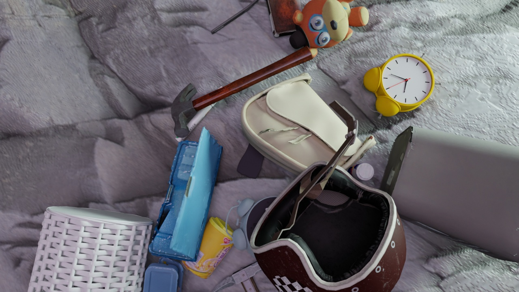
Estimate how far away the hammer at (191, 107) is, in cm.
73.5
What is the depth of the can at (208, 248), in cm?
71.8
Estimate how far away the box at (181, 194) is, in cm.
68.1
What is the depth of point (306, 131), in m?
0.637
